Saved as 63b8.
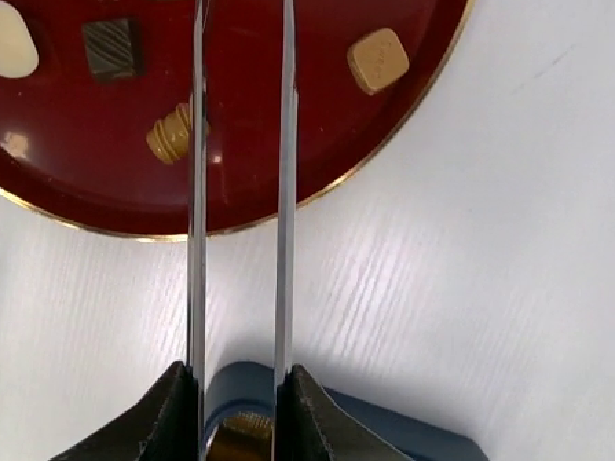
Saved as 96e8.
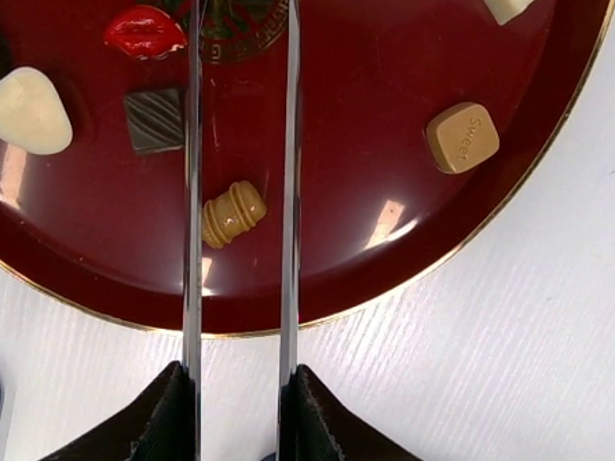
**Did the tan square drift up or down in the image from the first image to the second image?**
Down.

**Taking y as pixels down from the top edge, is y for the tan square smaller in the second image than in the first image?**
No.

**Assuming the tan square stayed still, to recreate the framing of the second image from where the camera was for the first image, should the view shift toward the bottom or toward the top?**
Toward the top.

